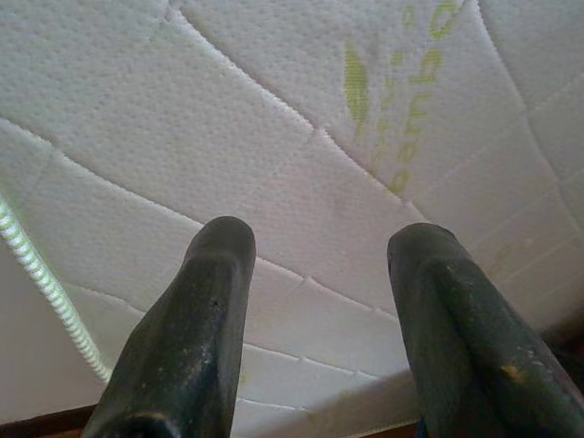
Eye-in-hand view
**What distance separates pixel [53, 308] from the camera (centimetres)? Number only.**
29.5

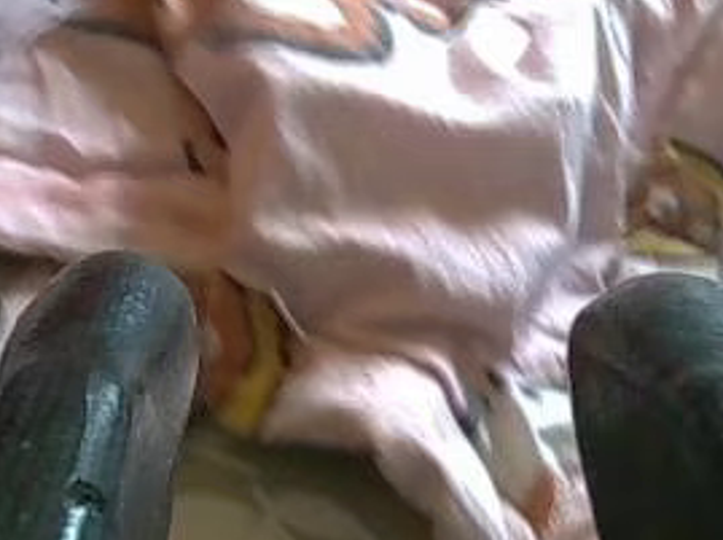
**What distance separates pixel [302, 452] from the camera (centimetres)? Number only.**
36.7

